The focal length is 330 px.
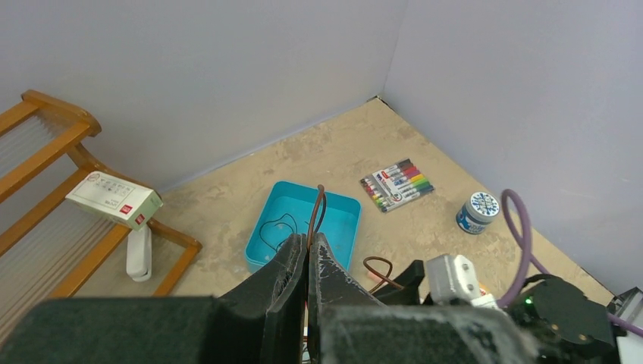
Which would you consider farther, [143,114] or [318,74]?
[318,74]

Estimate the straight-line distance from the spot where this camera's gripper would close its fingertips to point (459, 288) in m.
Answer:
0.186

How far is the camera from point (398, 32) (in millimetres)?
817

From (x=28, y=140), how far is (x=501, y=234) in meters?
0.830

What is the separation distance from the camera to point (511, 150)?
2.343 ft

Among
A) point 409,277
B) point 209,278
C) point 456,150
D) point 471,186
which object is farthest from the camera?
point 456,150

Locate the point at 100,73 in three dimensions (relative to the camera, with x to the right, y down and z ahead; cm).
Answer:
(-32.9, -16.3, 46.9)

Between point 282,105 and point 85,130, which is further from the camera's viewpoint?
point 282,105

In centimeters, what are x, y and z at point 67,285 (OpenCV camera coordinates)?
(-33.2, 12.8, 41.2)

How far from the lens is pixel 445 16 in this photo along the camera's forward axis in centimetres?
70.4

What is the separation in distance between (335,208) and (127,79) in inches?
17.19

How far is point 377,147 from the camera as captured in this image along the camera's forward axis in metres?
0.823

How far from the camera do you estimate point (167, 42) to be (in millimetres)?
499

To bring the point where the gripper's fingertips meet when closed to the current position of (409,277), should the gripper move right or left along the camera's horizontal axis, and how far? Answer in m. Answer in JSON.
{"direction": "right", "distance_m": 0.100}

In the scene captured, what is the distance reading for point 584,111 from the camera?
56.9 cm

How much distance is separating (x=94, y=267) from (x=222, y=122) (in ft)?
1.159

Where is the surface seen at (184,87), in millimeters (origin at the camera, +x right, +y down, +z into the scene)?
(-248, -170, 567)

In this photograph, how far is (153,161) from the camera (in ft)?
2.077

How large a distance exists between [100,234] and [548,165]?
817 mm

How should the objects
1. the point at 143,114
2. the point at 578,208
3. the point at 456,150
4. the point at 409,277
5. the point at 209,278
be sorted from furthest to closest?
1. the point at 456,150
2. the point at 578,208
3. the point at 209,278
4. the point at 143,114
5. the point at 409,277

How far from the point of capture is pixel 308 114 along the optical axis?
0.827 meters

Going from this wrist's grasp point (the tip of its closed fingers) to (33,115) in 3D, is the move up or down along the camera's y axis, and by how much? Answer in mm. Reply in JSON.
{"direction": "up", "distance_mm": 114}

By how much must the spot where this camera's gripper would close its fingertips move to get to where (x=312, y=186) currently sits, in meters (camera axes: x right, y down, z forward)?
(-0.023, -0.021, 0.585)

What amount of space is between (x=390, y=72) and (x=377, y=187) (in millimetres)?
374

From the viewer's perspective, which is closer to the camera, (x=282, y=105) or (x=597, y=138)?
(x=597, y=138)

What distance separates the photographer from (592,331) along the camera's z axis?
271mm

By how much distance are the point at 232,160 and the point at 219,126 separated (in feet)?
0.353
